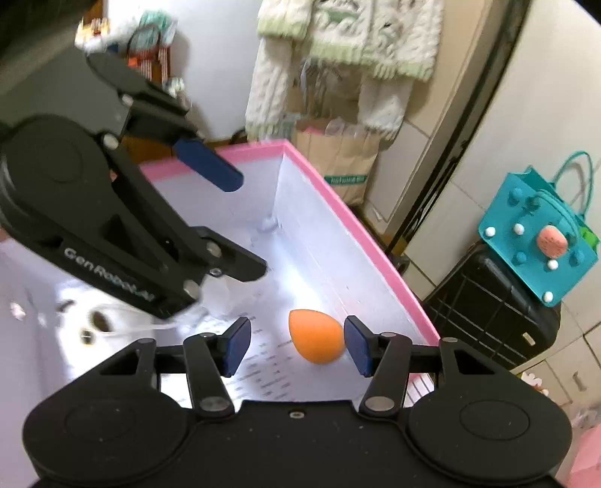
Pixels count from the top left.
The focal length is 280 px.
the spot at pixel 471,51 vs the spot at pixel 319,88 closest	The spot at pixel 471,51
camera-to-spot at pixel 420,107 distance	33.2 inches
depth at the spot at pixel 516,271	20.9 inches
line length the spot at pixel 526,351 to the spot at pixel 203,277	31.6 inches
